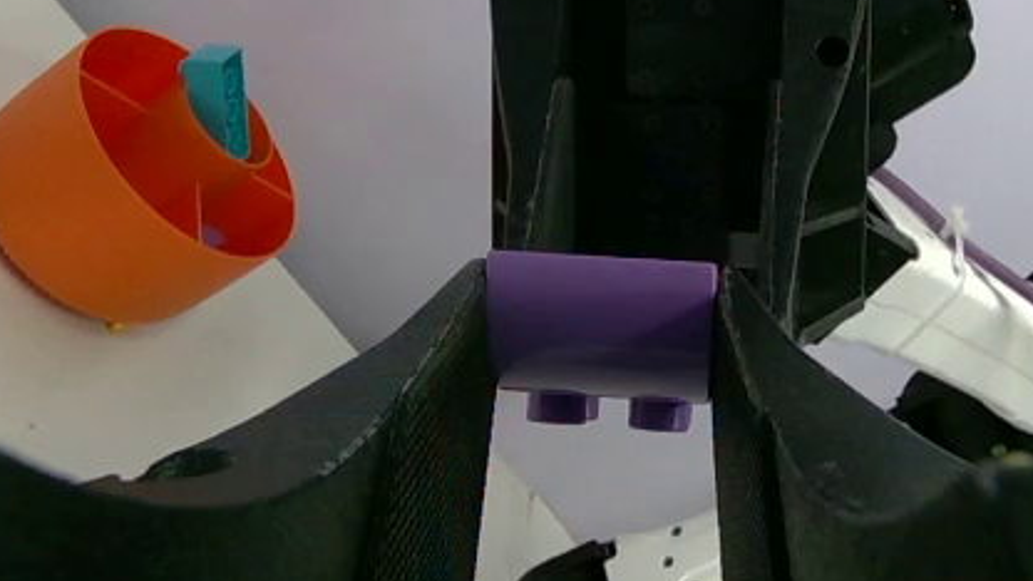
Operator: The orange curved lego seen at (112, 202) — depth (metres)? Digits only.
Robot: 0.462
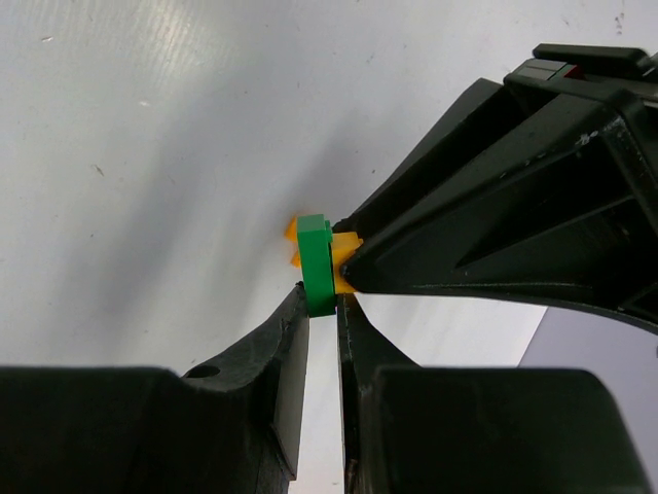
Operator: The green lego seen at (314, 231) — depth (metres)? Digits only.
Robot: 0.128
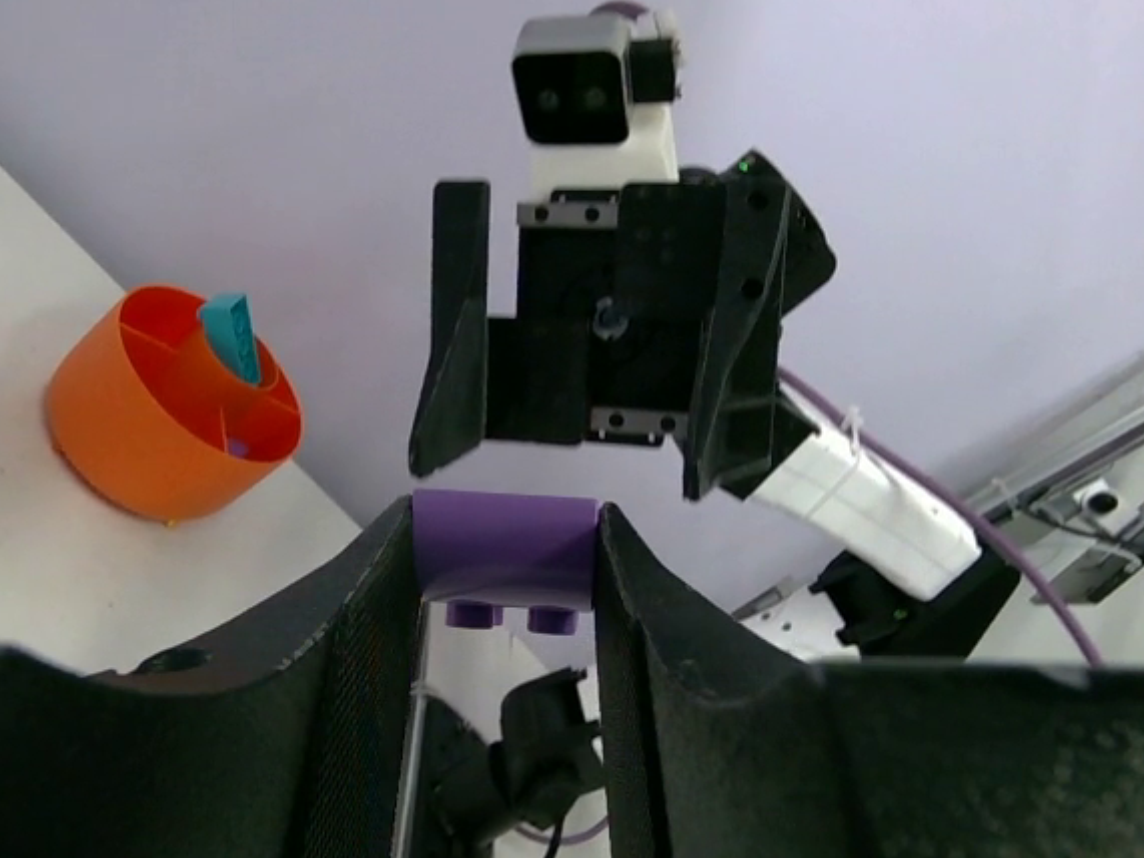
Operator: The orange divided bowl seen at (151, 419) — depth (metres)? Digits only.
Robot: 0.467
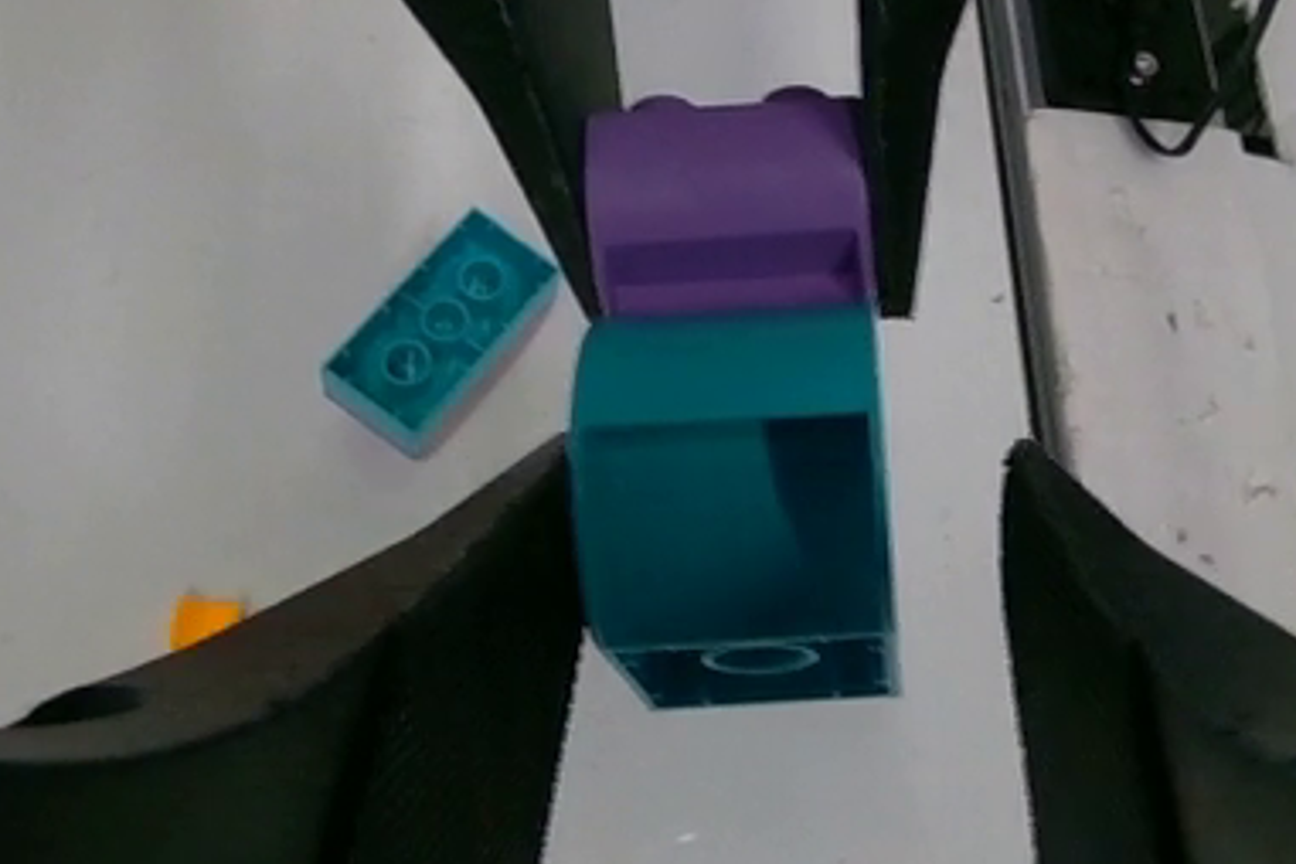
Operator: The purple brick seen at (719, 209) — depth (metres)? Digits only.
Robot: 0.150
